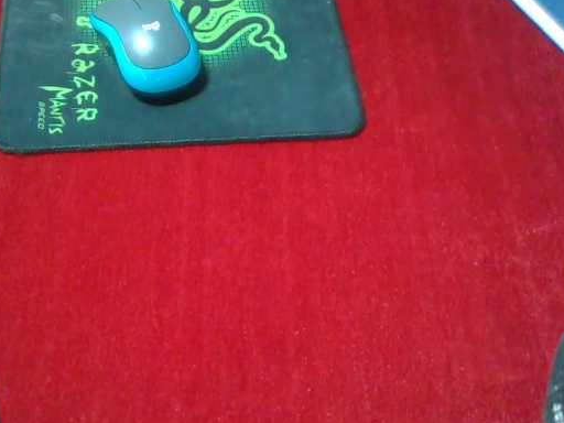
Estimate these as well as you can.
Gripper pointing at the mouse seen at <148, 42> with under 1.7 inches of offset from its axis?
No

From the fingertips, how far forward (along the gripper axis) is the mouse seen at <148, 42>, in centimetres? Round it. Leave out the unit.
34

